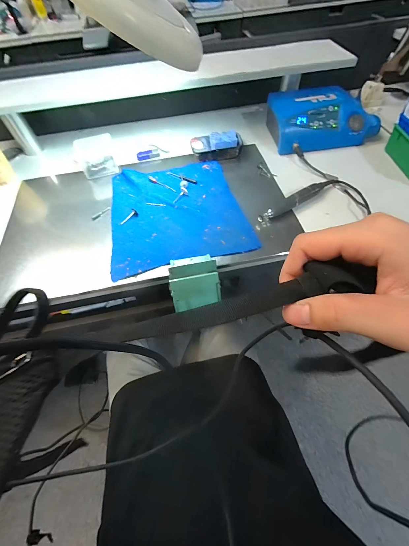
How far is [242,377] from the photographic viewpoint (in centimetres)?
44.4

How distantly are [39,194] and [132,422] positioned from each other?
61.7 centimetres

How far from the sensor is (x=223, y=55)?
25.93 inches

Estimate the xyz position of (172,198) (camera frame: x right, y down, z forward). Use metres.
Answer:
(-0.072, -0.165, 0.530)

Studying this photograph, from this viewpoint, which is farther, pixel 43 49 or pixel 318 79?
pixel 43 49

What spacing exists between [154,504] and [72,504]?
2.680ft

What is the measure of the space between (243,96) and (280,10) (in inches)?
47.82

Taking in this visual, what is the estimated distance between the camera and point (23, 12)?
124.2 cm

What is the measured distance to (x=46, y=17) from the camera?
1.32 m

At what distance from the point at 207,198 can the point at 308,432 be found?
1.05m

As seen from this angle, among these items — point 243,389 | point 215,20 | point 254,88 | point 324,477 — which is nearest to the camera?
point 243,389

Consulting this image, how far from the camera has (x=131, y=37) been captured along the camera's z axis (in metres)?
0.27

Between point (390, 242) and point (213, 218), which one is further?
point (213, 218)

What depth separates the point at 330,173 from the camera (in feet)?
1.86

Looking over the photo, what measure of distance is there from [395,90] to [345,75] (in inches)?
6.38

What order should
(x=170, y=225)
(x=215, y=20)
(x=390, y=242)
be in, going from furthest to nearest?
(x=215, y=20), (x=170, y=225), (x=390, y=242)

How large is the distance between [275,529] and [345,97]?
839 millimetres

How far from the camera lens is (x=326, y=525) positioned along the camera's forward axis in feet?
0.82

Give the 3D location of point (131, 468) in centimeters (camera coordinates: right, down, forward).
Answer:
(-12.9, 34.3, 41.9)

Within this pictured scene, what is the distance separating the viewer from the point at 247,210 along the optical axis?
0.49 m

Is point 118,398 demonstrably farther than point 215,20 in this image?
No

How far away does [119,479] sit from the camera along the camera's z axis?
16.60 inches

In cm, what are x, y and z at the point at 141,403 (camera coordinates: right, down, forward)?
(-13.2, 27.6, 50.5)
